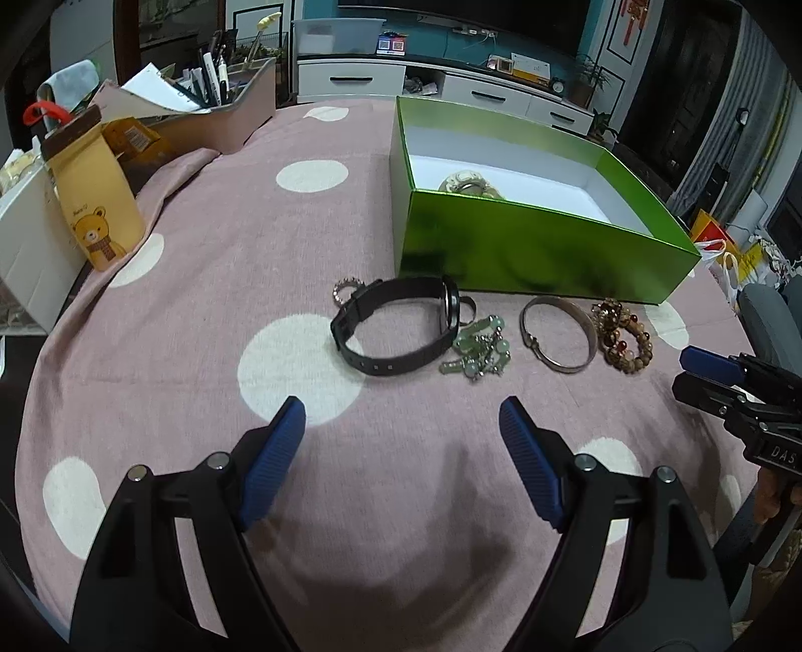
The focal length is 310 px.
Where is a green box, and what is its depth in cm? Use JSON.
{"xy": [550, 240], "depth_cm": 16.8}
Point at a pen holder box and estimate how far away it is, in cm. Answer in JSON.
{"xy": [224, 130], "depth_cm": 27.0}
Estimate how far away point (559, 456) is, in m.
0.07
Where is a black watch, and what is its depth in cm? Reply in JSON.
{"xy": [369, 297], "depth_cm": 17.3}
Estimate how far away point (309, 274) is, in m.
0.20
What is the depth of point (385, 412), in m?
0.15
